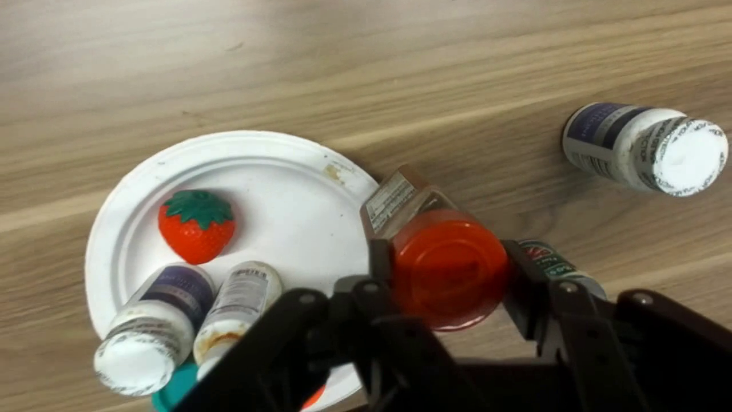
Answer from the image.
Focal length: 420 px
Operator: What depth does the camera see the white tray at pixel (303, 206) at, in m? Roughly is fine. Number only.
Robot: 0.29
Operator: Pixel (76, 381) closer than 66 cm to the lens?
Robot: Yes
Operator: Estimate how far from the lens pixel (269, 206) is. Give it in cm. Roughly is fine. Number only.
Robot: 28
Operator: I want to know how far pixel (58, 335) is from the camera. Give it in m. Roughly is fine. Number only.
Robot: 0.30
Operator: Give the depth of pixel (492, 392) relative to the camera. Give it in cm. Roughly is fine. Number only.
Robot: 9
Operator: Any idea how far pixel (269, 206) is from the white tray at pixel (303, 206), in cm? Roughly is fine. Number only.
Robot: 2
